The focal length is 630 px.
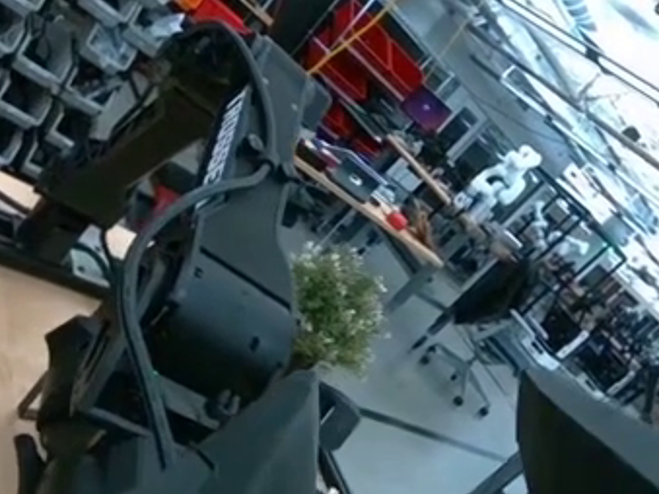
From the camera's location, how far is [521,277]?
420.0 centimetres

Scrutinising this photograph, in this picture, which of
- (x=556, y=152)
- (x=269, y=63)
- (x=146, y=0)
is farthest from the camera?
(x=556, y=152)

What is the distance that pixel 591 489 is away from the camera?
0.074 metres

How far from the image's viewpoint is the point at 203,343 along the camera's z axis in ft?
0.857

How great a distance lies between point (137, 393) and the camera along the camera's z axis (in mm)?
262

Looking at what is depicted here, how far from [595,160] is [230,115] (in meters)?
4.912

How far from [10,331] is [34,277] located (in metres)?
0.098

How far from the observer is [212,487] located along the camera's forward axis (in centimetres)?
6.4

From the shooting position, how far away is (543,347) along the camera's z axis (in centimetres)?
458.3

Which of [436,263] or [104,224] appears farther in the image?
[436,263]

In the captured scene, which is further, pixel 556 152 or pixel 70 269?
pixel 556 152

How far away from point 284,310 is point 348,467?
2478 mm

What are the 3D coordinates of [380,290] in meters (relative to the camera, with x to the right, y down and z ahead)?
(0.068, 0.059, 0.832)

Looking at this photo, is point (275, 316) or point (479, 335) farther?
point (479, 335)

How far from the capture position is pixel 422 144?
4929 mm

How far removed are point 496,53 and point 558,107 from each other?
69.8cm

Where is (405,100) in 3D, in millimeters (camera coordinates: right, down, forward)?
(586, -1113, 4855)

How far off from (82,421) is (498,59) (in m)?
5.404

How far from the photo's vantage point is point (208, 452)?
71mm

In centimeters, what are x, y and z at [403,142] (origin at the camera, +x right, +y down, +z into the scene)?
(54.8, -75.6, 465.2)

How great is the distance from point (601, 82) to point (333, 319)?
473.5 cm

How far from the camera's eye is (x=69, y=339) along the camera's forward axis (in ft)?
0.994

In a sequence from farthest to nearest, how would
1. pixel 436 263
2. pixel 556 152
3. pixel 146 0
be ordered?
pixel 556 152 > pixel 436 263 > pixel 146 0
